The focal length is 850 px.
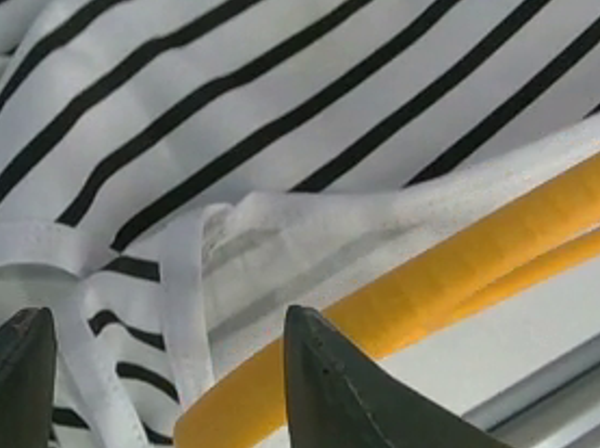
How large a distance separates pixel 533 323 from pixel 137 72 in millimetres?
225

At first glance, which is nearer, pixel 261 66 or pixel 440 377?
pixel 261 66

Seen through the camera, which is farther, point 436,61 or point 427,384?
point 427,384

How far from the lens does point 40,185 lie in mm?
218

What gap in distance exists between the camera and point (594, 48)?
25.6 cm

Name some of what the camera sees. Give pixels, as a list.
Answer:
- hanger [499,247]

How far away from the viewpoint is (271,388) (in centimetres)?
16.7

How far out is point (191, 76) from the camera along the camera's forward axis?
23.8 centimetres

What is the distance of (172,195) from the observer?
0.775ft

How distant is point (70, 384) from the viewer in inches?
8.39

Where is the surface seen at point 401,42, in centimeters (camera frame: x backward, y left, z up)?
(-26.0, -2.9, 5.4)

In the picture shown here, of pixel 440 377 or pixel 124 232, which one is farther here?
pixel 440 377

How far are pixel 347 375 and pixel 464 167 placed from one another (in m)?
0.145

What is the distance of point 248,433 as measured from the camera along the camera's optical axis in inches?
6.62

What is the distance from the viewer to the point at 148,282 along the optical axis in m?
0.214

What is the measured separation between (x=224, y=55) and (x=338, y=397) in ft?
0.519

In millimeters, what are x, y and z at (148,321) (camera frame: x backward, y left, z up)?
(-216, 40, -25)

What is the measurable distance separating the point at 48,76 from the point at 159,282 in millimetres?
65
